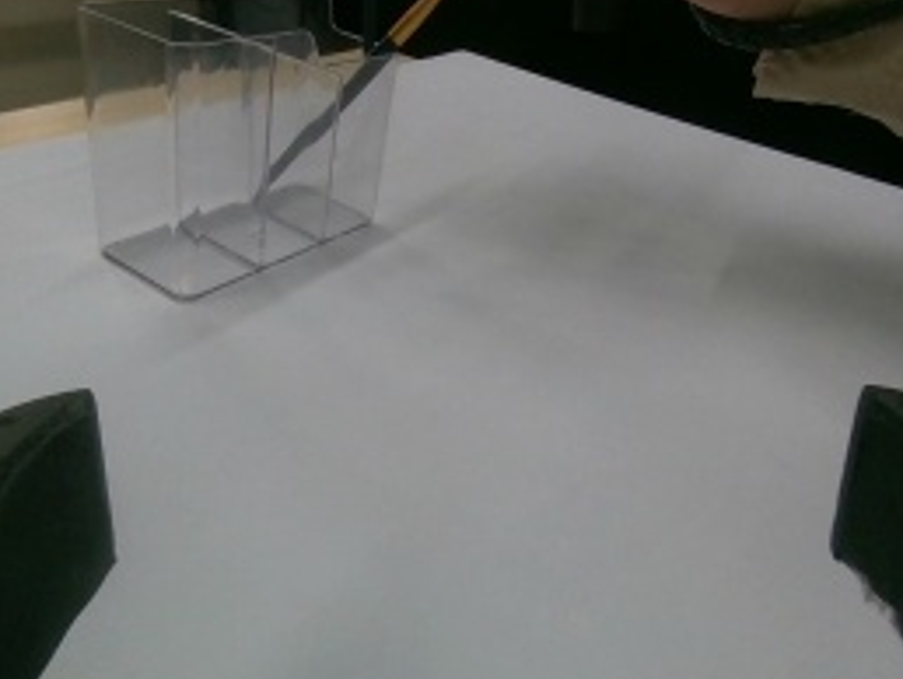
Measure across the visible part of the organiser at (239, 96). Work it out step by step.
Actual size ≈ 12.9 cm
Edge pixels: (93, 154), (383, 129)
Size in the image = √((383 - 93)² + (154 - 129)²) = 291 px
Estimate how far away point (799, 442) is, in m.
0.291
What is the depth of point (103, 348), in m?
0.278
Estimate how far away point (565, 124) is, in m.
0.577
